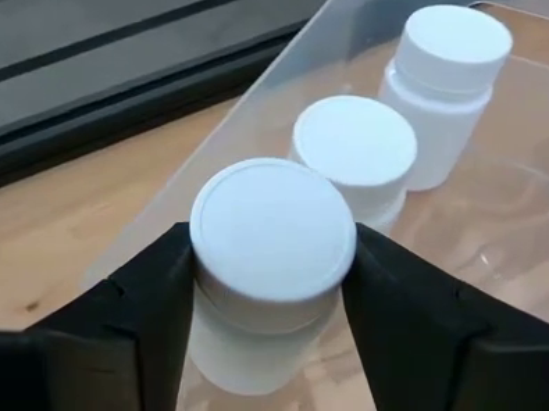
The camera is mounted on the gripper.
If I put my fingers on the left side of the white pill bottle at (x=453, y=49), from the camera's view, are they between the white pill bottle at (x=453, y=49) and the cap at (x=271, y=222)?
Yes

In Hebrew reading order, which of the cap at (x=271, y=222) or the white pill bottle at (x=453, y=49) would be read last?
The cap

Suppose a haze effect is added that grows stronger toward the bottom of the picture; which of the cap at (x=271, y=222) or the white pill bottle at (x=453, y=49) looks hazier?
The cap

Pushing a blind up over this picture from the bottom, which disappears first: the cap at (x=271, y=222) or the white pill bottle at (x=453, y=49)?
The cap

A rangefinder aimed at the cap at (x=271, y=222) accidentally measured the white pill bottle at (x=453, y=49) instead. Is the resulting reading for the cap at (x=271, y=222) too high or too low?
Too high

